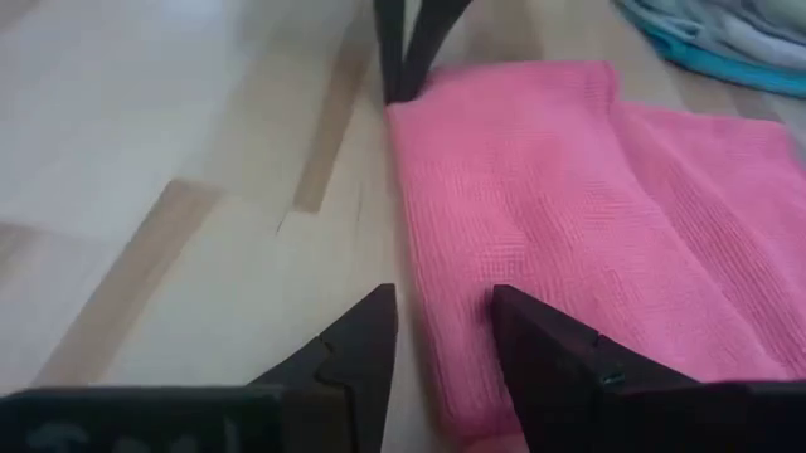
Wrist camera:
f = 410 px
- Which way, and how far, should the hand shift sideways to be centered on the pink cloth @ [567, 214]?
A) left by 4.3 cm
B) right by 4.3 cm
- B
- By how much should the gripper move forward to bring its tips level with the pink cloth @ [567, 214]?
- 3.2 cm
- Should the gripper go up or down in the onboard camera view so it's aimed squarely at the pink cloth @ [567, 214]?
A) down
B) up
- B
